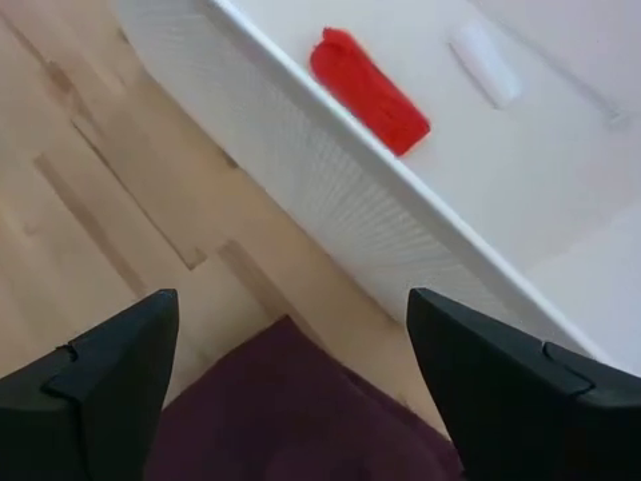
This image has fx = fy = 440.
Aligning with the maroon cloth seen at 279,420. Lateral correction? Vertical correction in m? Answer in a sentence.

Shift it 0.003 m to the left and 0.132 m down.

How far does the TCP still need to travel forward to reach the level of the maroon cloth seen at 279,420 in m? Tell me briefly.

0.107 m ahead.

